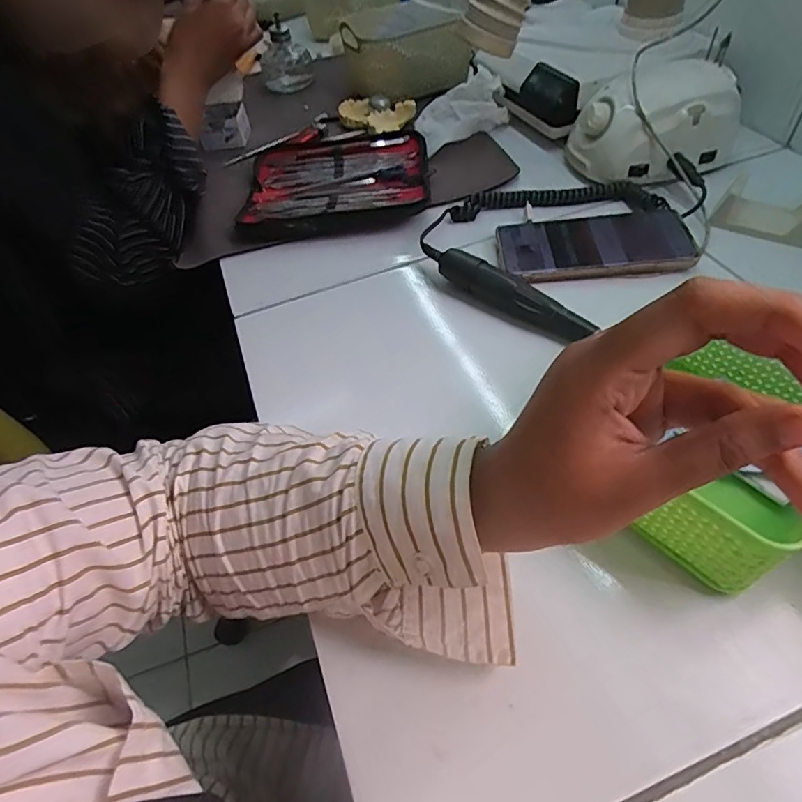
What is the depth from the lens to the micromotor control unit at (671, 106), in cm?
51.2
